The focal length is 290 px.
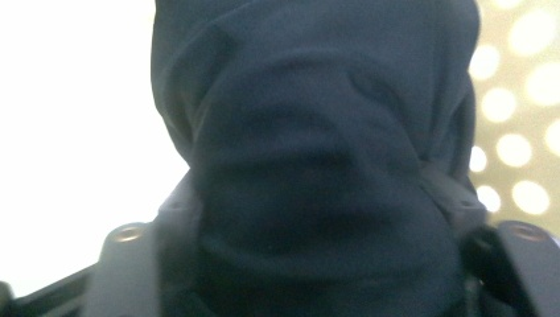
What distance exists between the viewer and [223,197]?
7.7cm

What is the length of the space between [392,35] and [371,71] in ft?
0.05

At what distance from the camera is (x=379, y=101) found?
0.253 feet

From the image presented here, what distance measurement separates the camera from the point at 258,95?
7.3 cm

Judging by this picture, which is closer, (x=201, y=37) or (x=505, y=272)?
(x=505, y=272)

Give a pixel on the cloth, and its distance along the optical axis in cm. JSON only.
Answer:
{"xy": [317, 164], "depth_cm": 7.0}

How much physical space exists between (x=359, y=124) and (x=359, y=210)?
2.1 cm

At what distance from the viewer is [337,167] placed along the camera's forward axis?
0.07m

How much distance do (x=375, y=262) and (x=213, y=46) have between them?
0.232 ft

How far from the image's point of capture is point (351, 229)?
68mm

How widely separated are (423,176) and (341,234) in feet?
0.10

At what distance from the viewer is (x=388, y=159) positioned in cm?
7.3

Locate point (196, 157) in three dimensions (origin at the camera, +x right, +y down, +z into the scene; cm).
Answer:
(-2.4, 0.0, 8.1)

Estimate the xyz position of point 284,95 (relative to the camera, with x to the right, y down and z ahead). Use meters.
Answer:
(0.001, -0.016, 0.072)

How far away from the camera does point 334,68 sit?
7.4 cm

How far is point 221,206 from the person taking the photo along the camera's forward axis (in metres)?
0.08
